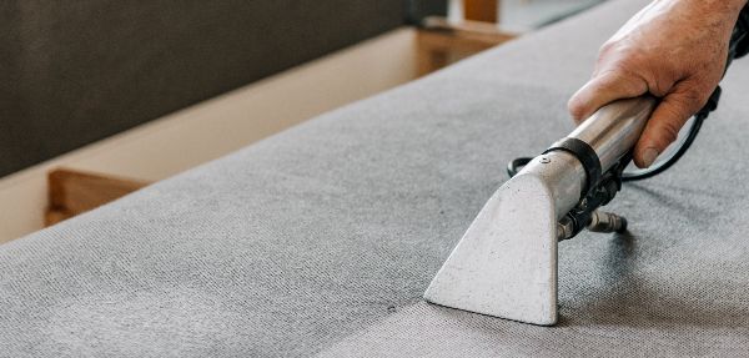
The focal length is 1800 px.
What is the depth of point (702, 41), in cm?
143.7
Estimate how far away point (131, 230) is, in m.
1.44
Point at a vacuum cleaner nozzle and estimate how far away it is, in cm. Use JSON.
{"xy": [542, 218], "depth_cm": 126.4}
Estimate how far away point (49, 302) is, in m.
1.31
